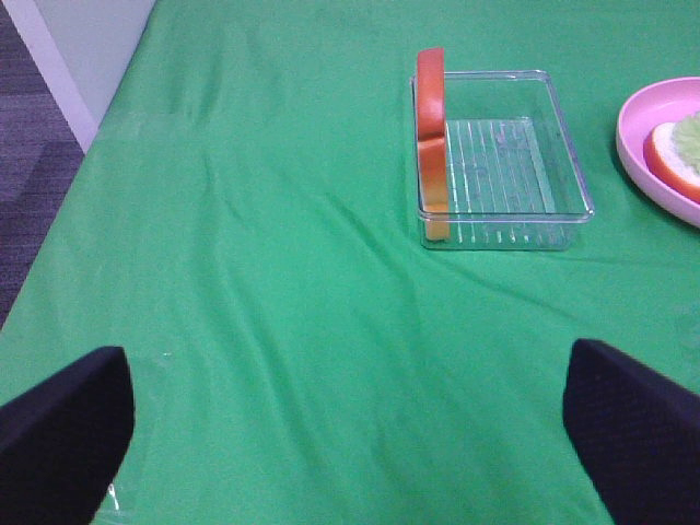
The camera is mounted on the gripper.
[request] From where the camera sits, does the surface at column 330, row 141 lie nearer than the surface at column 48, row 409? Write 1 for yes and 0 for no.
[reply] 0
[request] Give me the range from the camera to the surface at column 356, row 266. Use inches. Tell me briefly.
[reply] Close to 17.6 inches.
[request] How far is the surface at column 363, row 119 located from the surface at column 343, row 164? Use inches. Answer in a sentence.
[reply] It's about 2.8 inches.
[request] Checking: how far is the surface at column 454, row 312 from my camera right now? Use inches. Tell me briefly.
[reply] Estimated at 16.4 inches.
[request] Any idea how far the surface at column 356, row 266 is from the surface at column 645, row 327? Use inches. Tell me briefly.
[reply] Best guess: 8.7 inches.
[request] Say the depth of the surface at column 343, row 164. Use inches. Tell me briefly.
[reply] 20.8 inches.
[request] Where along the depth axis is the surface at column 645, row 327, counting from the camera? Use inches. Answer in a sentence.
[reply] Its depth is about 15.8 inches.
[request] What's the camera depth reading for the surface at column 363, row 119? Use inches. Answer in a sentence.
[reply] I'd estimate 22.5 inches.
